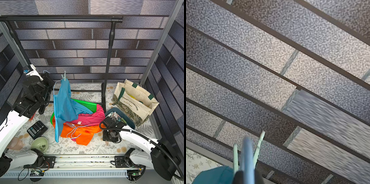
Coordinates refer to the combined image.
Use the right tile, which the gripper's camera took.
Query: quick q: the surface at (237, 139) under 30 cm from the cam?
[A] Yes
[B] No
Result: B
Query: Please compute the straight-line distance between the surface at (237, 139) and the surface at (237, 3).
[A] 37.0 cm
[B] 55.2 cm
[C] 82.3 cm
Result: A
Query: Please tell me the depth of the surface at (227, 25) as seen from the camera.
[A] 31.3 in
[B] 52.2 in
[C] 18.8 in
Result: C
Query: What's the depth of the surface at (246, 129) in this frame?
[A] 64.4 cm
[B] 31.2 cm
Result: A
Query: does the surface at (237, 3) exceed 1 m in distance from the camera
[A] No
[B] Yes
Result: A
